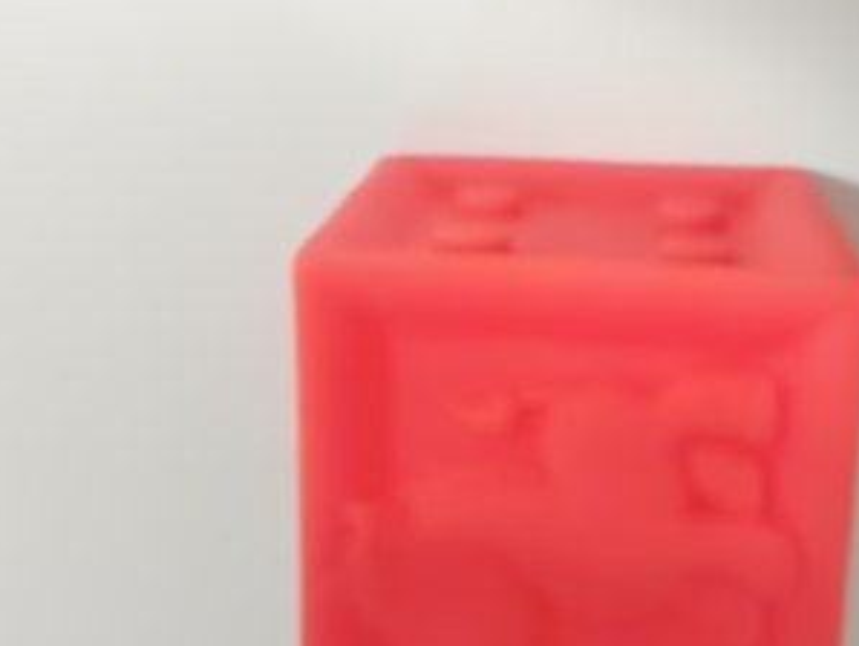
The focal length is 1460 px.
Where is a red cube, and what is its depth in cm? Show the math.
Location: (583, 376)
Opposite edges: (304, 455), (854, 473)
Size in the image = sqrt((854 - 304)^2 + (473 - 455)^2) = 550 px
Actual size: about 5.3 cm
Depth = focal length * actual size / size in the image = 1460 * 5.3 / 550 = 14.1 cm
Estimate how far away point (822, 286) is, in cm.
13.5
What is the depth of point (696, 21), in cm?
17.9
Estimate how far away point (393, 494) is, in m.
0.14
